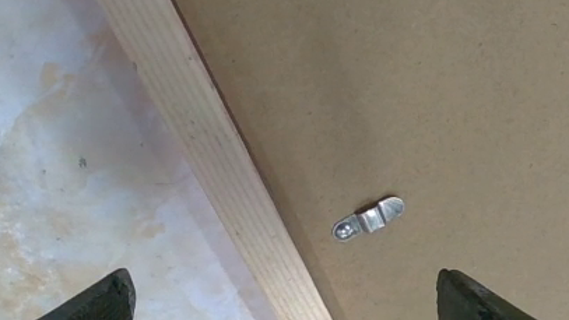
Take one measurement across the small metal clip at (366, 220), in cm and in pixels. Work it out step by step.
Real span ~ 2.5 cm
Endpoints: (334, 236), (404, 203)
Apparent span = sqrt((404 - 334)**2 + (236 - 203)**2) = 77 px
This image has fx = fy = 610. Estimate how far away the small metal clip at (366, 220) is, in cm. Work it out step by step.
Depth = focal length * real span / apparent span = 610 * 2.5 / 77 = 19.8 cm
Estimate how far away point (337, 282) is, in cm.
20.6
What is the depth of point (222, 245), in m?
0.191
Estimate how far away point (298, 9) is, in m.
0.162
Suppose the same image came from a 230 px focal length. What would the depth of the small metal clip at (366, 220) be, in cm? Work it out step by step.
Depth = focal length * real span / apparent span = 230 * 2.5 / 77 = 7.5 cm
